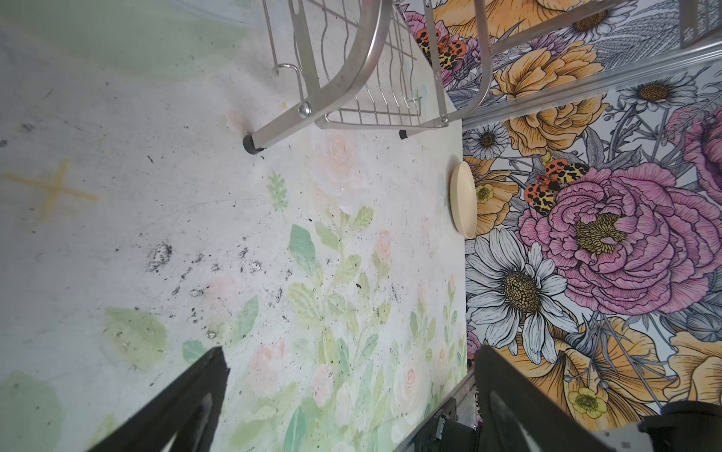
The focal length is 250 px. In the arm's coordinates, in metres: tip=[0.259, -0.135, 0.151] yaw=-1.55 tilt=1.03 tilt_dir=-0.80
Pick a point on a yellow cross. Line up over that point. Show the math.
Yellow cross: at (53, 187)
Where the gripper would land: (196, 314)
Error right in the image ~ -0.076 m
Error up in the image ~ 0.072 m
Image right, in the arm's axes = (cos(yaw), sin(yaw)) = (cos(-1.55), sin(-1.55)) = (0.021, -1.000)
Image up, in the arm's axes = (-sin(yaw), cos(yaw)) = (1.000, 0.021)
Move = error right * image right + error up * image up = -0.076 * (0.021, -1.000) + 0.072 * (1.000, 0.021) = (0.070, 0.078) m
New position = tip + move = (0.259, -0.135) + (0.070, 0.078) = (0.329, -0.057) m
Distance to move = sqrt(0.070**2 + 0.078**2) = 0.105 m
Lined up before moving (within 0.02 m)? 0.105 >= 0.02, so no
